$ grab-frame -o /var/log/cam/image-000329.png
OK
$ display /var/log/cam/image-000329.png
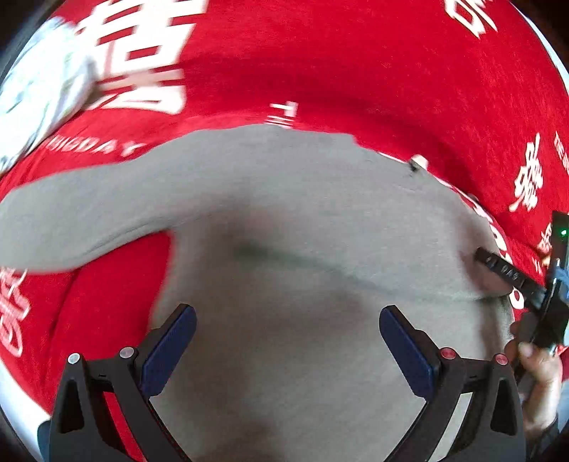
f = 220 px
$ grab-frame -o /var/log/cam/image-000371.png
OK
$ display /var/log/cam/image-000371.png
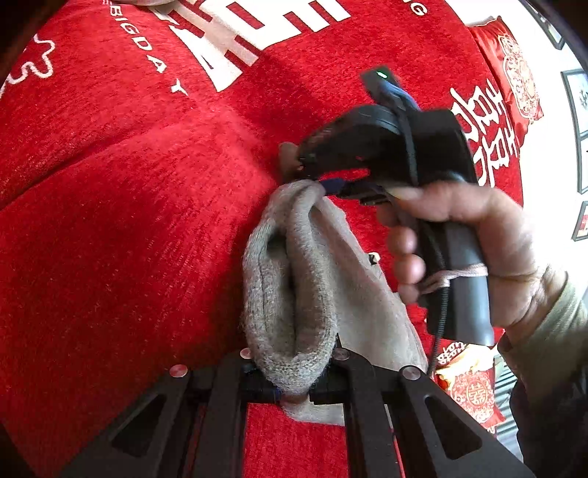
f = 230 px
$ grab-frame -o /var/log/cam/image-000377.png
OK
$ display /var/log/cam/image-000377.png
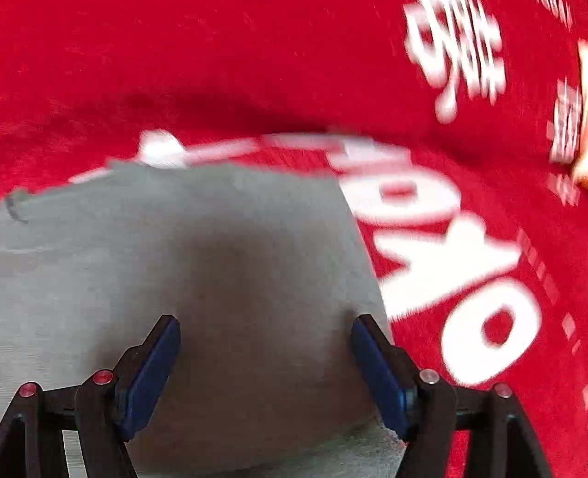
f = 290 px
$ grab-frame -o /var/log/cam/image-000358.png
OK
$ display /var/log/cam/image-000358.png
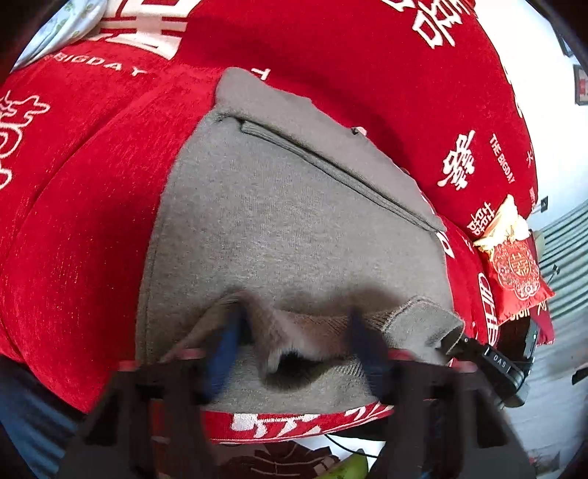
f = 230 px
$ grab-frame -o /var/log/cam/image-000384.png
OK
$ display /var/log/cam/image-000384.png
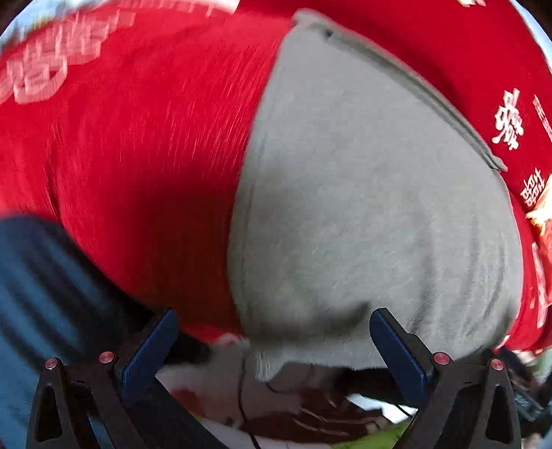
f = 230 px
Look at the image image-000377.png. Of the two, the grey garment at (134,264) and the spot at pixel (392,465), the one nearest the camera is the spot at pixel (392,465).
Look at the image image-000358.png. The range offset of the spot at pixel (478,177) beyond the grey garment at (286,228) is 15.1 inches.
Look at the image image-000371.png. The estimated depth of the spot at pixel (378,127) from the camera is 4.3 inches.
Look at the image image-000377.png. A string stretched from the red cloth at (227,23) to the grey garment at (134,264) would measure 7.1 inches.
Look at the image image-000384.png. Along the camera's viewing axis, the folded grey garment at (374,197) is 5.0 inches out.
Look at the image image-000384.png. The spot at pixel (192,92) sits 4.3 inches from the camera.
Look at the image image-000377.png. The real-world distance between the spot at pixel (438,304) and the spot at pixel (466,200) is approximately 5.7 inches.
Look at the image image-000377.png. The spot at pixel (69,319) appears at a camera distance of 4.8 inches.
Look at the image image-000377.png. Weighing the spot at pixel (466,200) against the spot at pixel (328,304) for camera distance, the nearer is the spot at pixel (328,304).
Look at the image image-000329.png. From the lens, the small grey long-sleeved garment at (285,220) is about 6.6 inches away.
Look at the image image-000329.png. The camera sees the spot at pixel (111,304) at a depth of 4.4 inches.
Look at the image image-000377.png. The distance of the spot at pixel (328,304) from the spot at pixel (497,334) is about 5.0 inches.
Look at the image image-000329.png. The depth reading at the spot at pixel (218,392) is 3.8 inches.
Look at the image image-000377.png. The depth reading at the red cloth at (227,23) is 6.3 inches.
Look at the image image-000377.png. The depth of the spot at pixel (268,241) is 6.7 inches.
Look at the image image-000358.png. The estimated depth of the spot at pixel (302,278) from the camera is 6.4 inches.
